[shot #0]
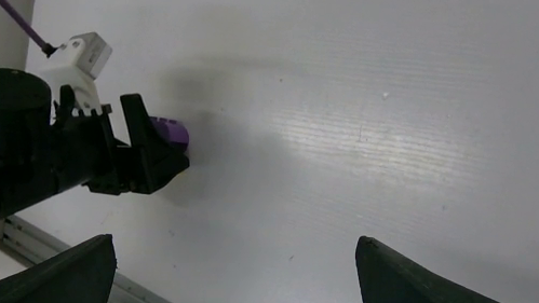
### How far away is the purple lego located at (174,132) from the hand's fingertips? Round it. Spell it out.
thirty-five centimetres

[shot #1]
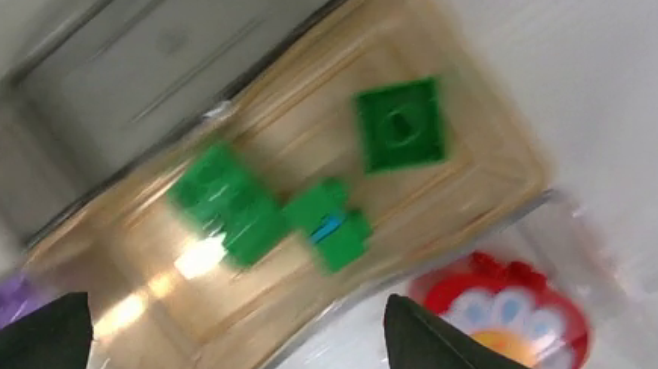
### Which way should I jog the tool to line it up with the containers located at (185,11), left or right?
left

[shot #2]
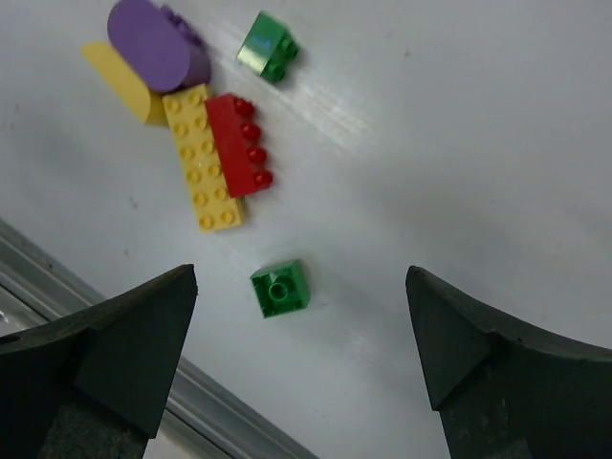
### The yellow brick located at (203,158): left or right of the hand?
left

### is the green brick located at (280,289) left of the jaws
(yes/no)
yes

